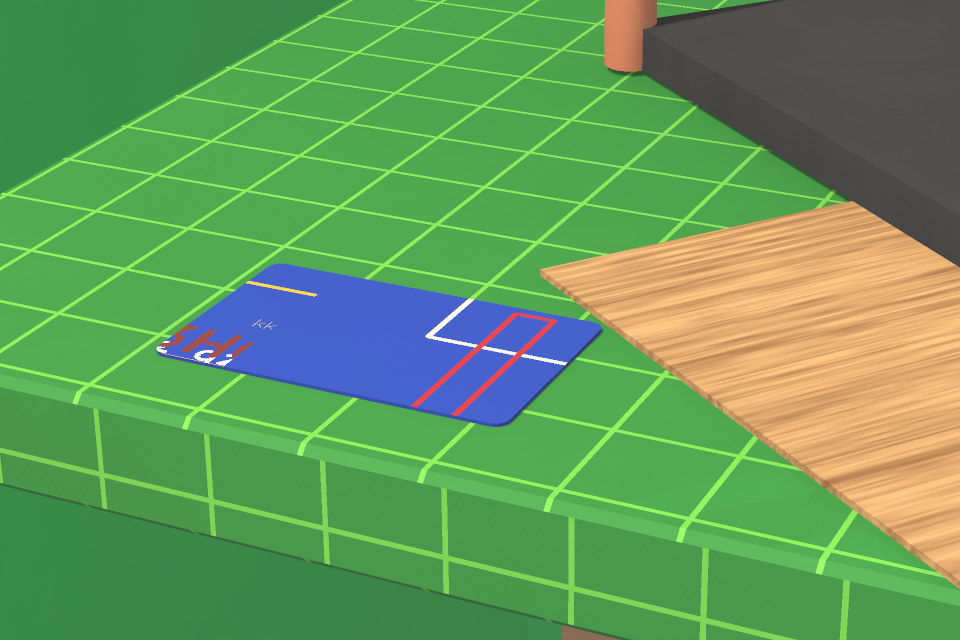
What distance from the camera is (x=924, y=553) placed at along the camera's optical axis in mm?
427

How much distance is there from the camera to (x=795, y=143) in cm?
60.4

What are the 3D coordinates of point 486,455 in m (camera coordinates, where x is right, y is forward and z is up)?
(0.001, 0.467, -0.027)

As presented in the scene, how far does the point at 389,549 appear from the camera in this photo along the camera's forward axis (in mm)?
471

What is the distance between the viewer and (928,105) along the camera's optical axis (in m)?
0.61

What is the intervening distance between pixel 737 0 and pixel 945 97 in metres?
0.14

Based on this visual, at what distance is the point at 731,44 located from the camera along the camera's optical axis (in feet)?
2.16

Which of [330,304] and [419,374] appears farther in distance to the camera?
[330,304]

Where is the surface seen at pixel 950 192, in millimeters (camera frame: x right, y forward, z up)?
(113, 554, 30)

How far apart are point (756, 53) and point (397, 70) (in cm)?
10.8

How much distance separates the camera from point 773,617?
1.430 ft

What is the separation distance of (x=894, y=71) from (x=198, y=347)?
0.744 feet

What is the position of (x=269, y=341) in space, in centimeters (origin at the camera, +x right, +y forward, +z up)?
(-4.7, 51.5, -0.5)

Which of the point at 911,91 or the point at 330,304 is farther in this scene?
the point at 911,91

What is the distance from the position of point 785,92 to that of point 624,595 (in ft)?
0.70

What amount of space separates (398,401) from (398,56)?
9.07 inches

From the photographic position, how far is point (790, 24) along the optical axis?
0.67m

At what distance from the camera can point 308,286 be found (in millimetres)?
541

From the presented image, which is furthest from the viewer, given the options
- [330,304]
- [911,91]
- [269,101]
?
[269,101]

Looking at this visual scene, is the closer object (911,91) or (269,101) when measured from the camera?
(911,91)

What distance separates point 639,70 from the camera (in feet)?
2.22

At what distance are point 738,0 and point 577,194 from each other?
0.17 meters

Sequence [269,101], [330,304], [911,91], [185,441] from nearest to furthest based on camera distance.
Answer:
[185,441]
[330,304]
[911,91]
[269,101]
